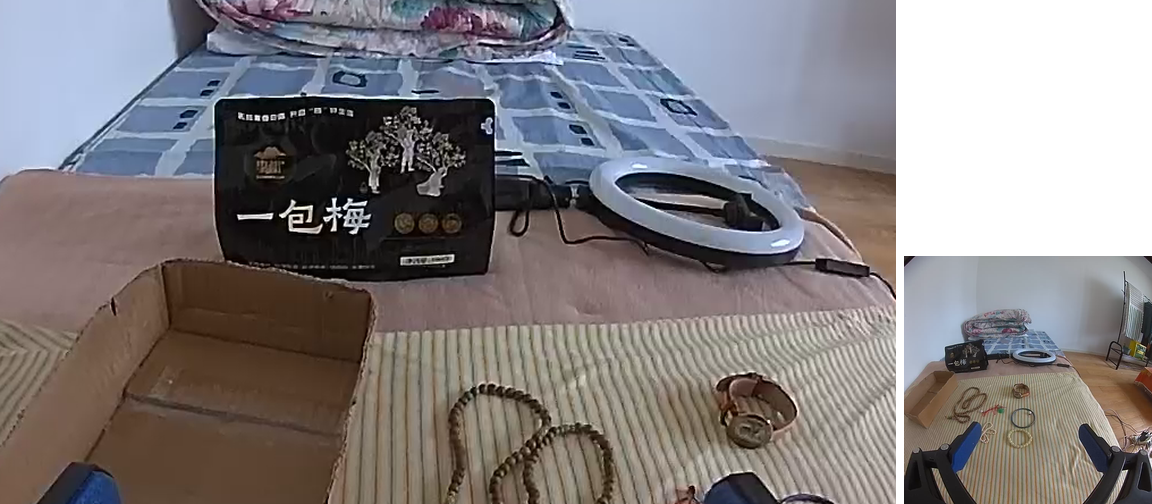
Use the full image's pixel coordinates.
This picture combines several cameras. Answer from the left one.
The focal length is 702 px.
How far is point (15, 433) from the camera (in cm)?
33.0
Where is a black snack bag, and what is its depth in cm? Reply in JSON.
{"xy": [356, 190], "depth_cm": 58.4}
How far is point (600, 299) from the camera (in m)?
0.597
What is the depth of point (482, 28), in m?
1.270
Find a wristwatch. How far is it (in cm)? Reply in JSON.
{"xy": [756, 411], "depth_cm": 46.5}
